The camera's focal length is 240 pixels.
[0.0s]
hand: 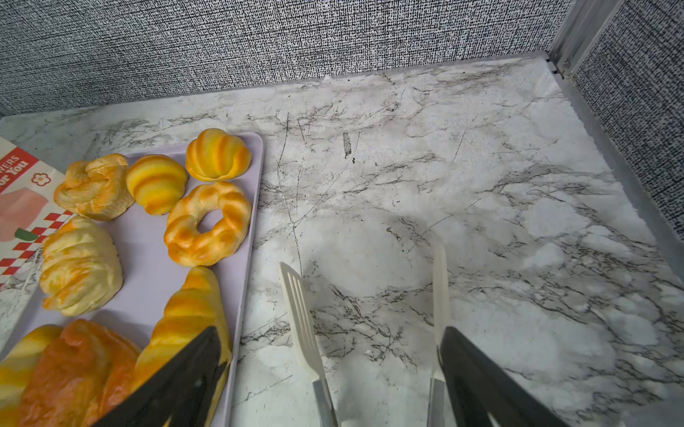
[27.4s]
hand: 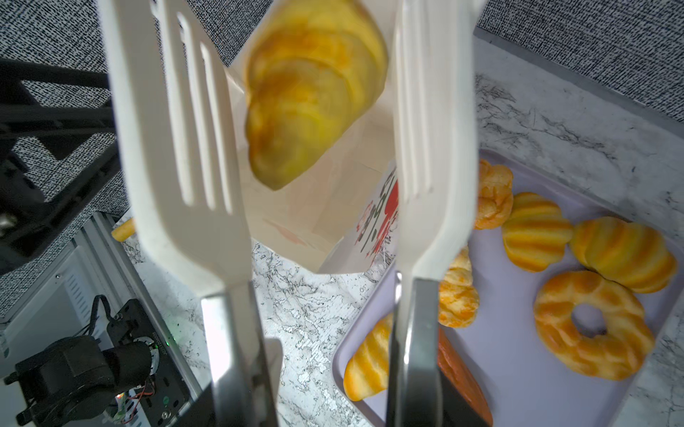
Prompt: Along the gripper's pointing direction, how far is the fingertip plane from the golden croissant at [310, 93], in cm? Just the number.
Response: 4.2

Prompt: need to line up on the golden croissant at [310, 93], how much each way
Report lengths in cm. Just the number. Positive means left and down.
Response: +1.0, -8.3

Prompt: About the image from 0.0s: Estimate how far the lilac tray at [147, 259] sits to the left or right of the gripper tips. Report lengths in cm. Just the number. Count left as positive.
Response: +23.1

